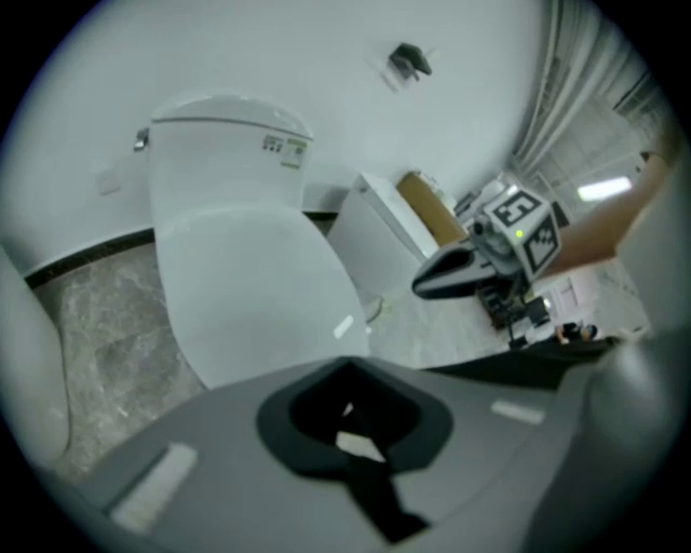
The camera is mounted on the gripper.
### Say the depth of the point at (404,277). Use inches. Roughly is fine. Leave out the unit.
34

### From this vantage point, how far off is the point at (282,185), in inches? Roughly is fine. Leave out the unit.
15

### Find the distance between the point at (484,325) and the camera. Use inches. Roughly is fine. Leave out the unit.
99

